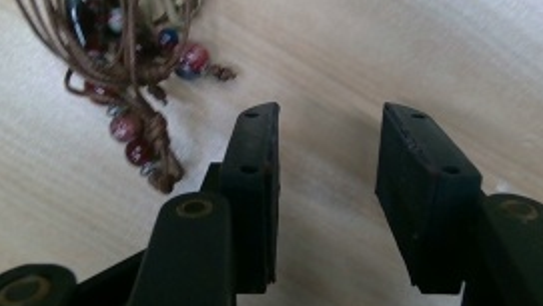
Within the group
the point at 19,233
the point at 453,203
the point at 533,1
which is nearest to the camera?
the point at 453,203

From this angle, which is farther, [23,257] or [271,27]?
[23,257]

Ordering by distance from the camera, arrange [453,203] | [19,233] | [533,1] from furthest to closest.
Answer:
[19,233], [533,1], [453,203]

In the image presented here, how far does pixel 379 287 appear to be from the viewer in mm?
122

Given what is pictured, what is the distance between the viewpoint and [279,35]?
0.366 feet

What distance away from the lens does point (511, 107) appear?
0.108 m

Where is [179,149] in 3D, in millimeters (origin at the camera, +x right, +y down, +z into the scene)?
(-25, -1, 120)

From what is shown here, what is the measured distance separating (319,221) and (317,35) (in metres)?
0.050

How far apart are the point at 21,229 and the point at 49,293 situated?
0.270ft

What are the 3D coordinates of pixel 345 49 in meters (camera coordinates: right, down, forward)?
(0.019, -0.027, 0.110)

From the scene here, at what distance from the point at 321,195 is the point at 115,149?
0.191 feet

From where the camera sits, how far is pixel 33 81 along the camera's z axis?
12.1 centimetres

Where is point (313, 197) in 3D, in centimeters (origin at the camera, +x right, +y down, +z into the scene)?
(1.2, 1.2, 11.9)

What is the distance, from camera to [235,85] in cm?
11.5

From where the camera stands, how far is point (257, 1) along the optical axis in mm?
111

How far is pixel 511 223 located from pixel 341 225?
5.8cm

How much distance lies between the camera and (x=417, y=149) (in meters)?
0.079

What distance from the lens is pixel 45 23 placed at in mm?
118

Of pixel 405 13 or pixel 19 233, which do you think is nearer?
pixel 405 13

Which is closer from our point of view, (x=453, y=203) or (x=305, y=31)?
(x=453, y=203)

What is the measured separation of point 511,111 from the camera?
109 mm

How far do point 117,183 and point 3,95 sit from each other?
0.131 ft

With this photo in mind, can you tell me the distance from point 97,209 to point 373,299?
0.082 m
